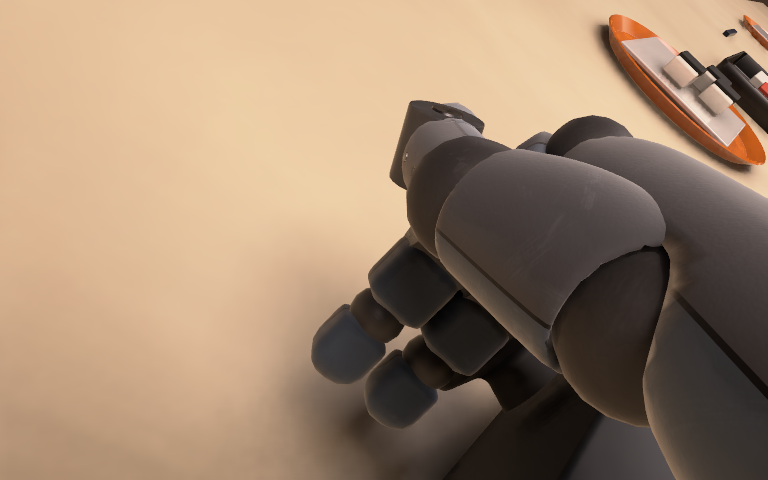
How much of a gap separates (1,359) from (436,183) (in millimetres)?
128

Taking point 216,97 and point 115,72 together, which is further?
point 216,97

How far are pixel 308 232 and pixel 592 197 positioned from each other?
0.173 m

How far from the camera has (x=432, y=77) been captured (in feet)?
1.279

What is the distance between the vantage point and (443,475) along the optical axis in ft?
0.666

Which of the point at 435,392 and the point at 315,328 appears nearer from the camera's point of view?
the point at 435,392

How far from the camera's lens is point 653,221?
0.072 metres

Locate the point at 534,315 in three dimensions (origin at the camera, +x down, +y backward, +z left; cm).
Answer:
(1.0, -7.6, -2.0)

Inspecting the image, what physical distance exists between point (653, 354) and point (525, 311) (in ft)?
0.060

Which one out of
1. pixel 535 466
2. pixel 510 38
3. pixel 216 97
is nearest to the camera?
pixel 535 466

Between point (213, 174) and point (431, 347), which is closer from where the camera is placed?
point (431, 347)

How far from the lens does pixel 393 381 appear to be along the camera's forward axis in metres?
0.146

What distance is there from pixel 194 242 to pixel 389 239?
91 mm

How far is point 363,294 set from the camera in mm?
145

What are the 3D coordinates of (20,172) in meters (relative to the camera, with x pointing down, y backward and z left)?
(-0.022, -0.186, 0.116)

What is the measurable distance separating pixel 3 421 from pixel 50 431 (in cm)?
1.1

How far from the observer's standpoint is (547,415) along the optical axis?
0.173m

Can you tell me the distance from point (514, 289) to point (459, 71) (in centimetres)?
36.6

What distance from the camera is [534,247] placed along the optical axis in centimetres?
7.7

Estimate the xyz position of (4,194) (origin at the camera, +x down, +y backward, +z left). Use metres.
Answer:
(-0.014, -0.178, 0.117)

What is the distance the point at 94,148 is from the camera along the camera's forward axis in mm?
207

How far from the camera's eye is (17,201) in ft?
0.588

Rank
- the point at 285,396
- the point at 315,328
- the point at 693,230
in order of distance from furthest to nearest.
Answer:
the point at 315,328
the point at 285,396
the point at 693,230
